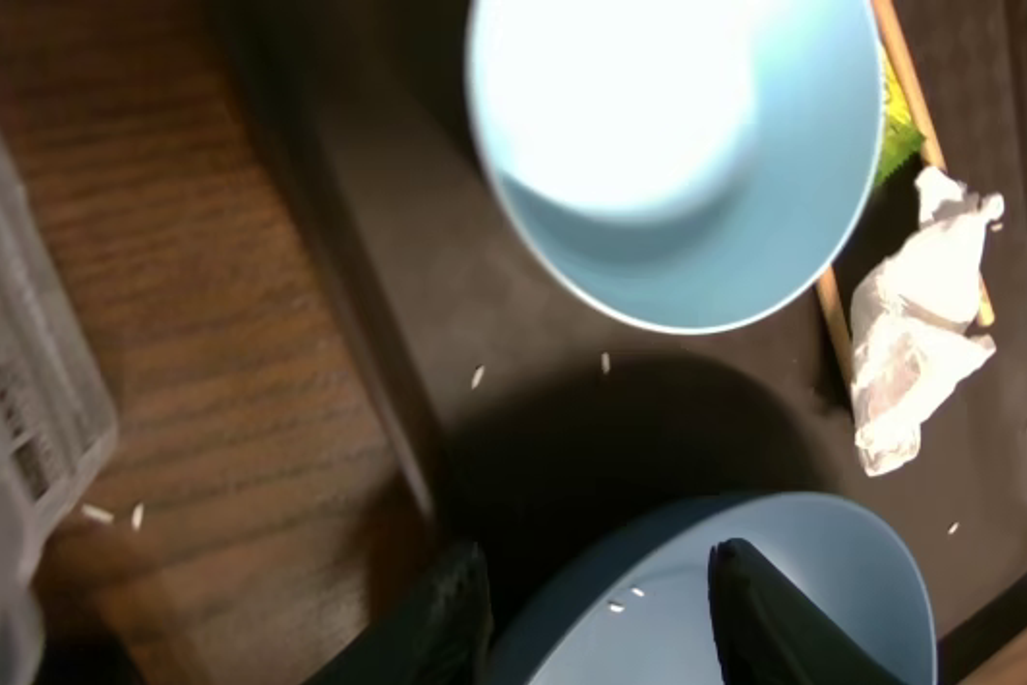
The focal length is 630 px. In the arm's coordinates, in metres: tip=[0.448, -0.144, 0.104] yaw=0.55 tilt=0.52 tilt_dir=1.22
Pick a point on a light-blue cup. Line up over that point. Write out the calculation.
Light-blue cup: pixel (679, 165)
Going straight down, the gripper lands at: (453, 414)
Error right in the image ≈ 0.075 m
Error up in the image ≈ 0.077 m
Image right, in the arm's axes = (cos(yaw), sin(yaw)) = (cos(0.55), sin(0.55)) = (0.853, 0.523)
Image up, in the arm's axes = (-sin(yaw), cos(yaw)) = (-0.523, 0.853)
Move = error right · image right + error up · image up = 0.075 · (0.853, 0.523) + 0.077 · (-0.523, 0.853) = (0.024, 0.105) m
New position = tip + move = (0.448, -0.144) + (0.024, 0.105) = (0.472, -0.039) m
Length of the move = √(0.024² + 0.105²) = 0.108 m
Lined up before moving (within 0.02 m)? 0.108 ≥ 0.02, so no
